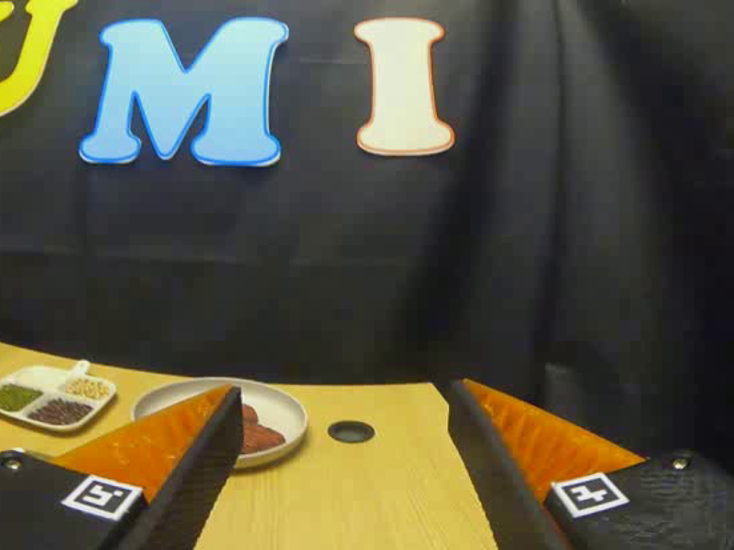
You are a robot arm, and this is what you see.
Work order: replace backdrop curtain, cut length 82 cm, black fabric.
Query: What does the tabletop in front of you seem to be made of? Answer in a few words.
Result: Light-coloured wood
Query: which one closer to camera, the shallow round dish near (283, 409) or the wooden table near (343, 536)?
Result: The wooden table
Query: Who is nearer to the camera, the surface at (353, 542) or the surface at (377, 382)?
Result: The surface at (353, 542)
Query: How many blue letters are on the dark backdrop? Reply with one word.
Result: One
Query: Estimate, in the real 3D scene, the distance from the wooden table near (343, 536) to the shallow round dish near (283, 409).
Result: ~9.0 inches
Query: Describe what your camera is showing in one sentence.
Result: Two gripper fingers with orange panels reach over a pale tabletop holding a round dish of reddish-brown items and a small divided tray, with big colourful letters on a black curtain behind.
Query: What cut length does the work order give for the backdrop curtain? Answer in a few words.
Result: 82 cm
